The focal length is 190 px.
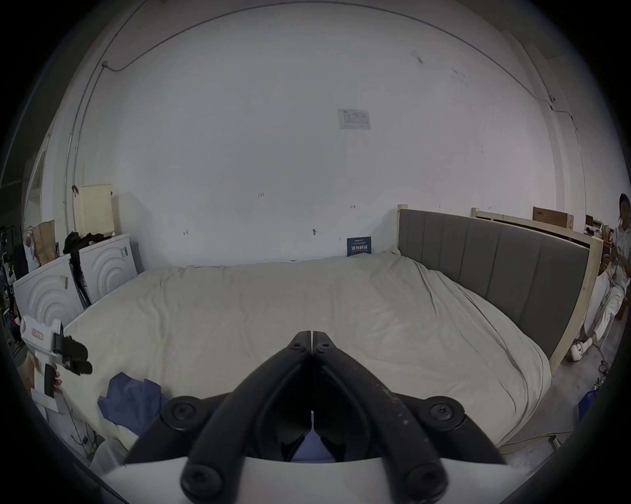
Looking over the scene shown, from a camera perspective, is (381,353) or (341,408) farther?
(381,353)

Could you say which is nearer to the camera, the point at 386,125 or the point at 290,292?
the point at 290,292

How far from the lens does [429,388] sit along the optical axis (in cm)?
27.5

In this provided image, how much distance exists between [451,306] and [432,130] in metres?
1.368

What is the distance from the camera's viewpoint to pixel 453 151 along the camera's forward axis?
1123 millimetres

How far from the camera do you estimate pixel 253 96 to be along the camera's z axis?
0.972 m

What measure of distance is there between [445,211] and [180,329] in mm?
1800

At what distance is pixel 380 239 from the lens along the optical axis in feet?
4.207

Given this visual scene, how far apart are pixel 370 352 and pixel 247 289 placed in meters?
0.607

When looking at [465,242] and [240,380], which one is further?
[465,242]

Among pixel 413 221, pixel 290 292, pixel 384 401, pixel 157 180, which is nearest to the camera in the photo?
pixel 384 401

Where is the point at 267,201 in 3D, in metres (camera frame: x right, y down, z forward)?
(-0.320, -0.339, 1.182)

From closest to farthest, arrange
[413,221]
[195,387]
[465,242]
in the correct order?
[195,387] < [465,242] < [413,221]

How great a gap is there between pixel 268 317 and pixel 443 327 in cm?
55.8

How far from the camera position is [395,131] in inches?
42.79

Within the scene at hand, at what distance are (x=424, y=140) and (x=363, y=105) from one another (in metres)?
0.534

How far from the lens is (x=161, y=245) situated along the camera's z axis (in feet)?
3.952

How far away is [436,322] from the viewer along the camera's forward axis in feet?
1.524

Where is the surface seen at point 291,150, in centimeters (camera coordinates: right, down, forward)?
(-16.0, -67.3, 110.4)

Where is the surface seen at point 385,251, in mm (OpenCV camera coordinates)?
(489, -8, 1245)

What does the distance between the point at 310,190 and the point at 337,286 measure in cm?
69.4

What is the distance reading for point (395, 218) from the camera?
4.108 feet

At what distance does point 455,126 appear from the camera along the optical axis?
105.8cm
